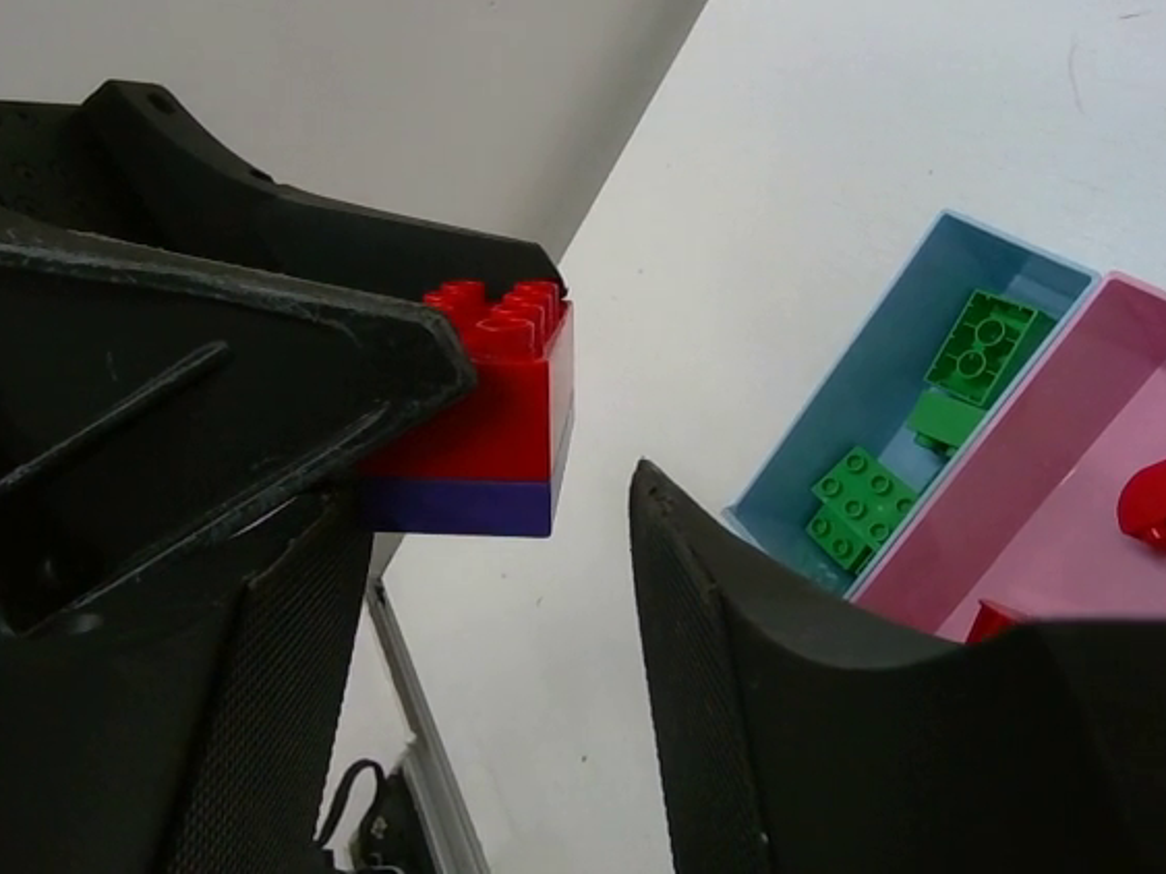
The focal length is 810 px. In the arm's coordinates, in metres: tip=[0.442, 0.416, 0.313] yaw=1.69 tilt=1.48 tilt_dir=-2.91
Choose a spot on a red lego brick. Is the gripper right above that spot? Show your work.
Red lego brick: pixel (1158, 500)
Going straight down, the gripper lands at: (500, 479)
Gap right in the image ≈ 0.044 m
Gap up in the image ≈ 0.050 m, ignoring height (the point only appears below the landing spot because of the viewpoint)
Image right, in the arm's axes = (cos(yaw), sin(yaw)) = (cos(1.69), sin(1.69)) = (-0.119, 0.993)
Image up, in the arm's axes = (-sin(yaw), cos(yaw)) = (-0.993, -0.119)
Move = gap right × image right + gap up × image up = 0.044 × (-0.119, 0.993) + 0.050 × (-0.993, -0.119) = (-0.055, 0.038) m
New position = tip + move = (0.442, 0.416) + (-0.055, 0.038) = (0.387, 0.454) m
Distance to move = √((-0.055)² + 0.038²) = 0.067 m
Lined up (within 0.02 m)? 0.067 ≥ 0.02, so no
